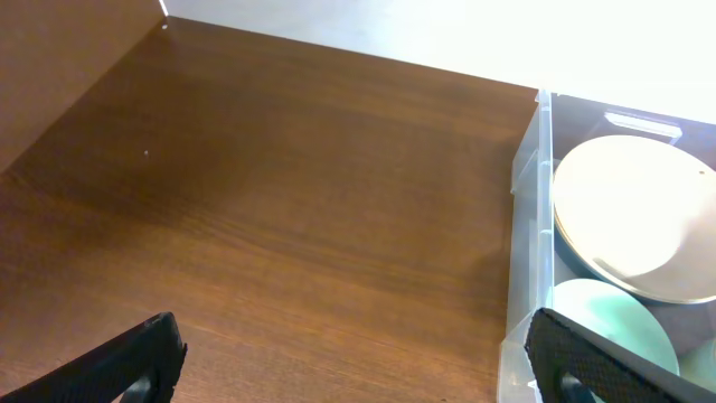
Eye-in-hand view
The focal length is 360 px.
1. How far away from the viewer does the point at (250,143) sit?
53.5cm.
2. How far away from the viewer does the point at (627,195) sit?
46.3cm.
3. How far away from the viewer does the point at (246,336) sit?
38.6cm.
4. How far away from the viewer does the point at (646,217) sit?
45.0cm.
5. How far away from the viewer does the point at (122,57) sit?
63.1cm.
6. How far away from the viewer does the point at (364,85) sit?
61.6cm.
